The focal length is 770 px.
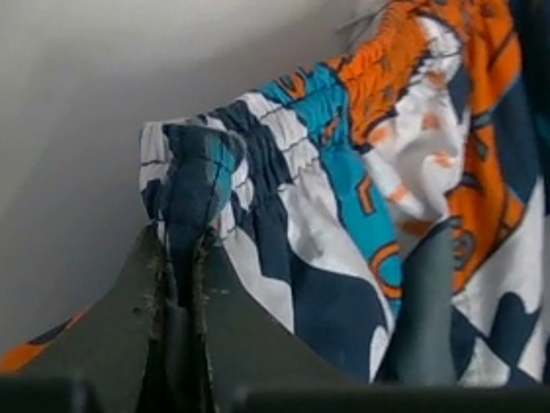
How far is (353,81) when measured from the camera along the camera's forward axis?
228mm

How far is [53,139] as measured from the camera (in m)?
0.201

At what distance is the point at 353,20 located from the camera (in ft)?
0.862

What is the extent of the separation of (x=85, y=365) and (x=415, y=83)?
182 mm

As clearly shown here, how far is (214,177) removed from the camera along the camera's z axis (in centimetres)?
15.3

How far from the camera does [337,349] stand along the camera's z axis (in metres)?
0.210

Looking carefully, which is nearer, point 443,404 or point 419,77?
point 443,404

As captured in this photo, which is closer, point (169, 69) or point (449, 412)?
point (449, 412)

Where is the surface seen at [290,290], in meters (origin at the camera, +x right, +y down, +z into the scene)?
(0.003, 0.020, 0.200)

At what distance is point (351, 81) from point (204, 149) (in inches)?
3.38

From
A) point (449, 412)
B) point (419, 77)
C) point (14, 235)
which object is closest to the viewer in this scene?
point (449, 412)

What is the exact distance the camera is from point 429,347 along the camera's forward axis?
24.6 centimetres

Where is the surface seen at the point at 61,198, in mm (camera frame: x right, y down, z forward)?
(-58, -2, 204)

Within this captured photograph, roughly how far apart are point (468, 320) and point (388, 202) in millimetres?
59

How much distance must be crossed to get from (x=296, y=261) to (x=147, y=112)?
6.0 centimetres

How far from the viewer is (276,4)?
24.3 cm

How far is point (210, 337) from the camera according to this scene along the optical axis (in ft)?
0.318

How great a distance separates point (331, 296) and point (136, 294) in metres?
0.104

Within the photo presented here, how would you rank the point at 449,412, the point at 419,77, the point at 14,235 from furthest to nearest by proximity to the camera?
1. the point at 419,77
2. the point at 14,235
3. the point at 449,412

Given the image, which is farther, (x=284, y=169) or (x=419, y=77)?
(x=419, y=77)

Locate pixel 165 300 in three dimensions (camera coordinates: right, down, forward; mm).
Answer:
(-16, 13, 111)

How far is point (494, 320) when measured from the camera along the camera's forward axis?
10.87 inches
